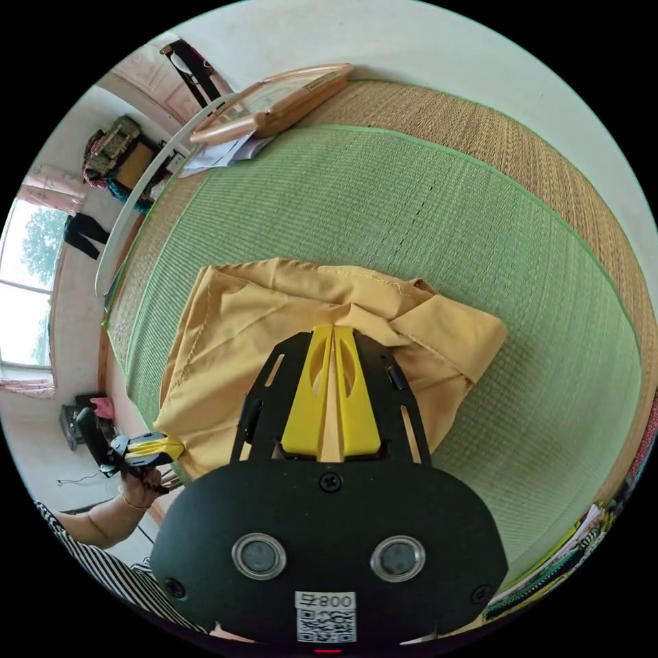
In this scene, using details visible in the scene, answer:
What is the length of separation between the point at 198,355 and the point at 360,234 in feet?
1.133

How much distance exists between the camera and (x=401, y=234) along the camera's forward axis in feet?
0.818

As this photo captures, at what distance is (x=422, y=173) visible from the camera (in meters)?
0.239

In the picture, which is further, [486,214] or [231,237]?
[231,237]

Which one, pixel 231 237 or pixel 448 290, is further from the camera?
pixel 231 237

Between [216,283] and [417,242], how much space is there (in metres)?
0.330

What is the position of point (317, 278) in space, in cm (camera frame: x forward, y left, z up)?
(25.4, 2.2, 7.8)

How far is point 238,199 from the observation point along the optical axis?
1.113 ft

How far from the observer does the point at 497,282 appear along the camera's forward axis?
0.209 meters

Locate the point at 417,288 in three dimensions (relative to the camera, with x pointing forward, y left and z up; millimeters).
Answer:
(210, -99, 56)

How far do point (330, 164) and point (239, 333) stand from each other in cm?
35.9

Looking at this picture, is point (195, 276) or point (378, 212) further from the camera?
point (195, 276)

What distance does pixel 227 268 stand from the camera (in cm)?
29.5

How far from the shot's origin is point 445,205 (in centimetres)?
22.9

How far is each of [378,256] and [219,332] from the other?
28.0 cm

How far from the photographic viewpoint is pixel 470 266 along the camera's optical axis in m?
0.222

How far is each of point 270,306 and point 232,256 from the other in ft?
0.547

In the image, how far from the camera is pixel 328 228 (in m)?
0.278

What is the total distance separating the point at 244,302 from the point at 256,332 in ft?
0.170

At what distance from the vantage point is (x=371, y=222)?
0.262m

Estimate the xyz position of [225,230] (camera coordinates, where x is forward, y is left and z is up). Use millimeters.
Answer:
(341, 233, 227)
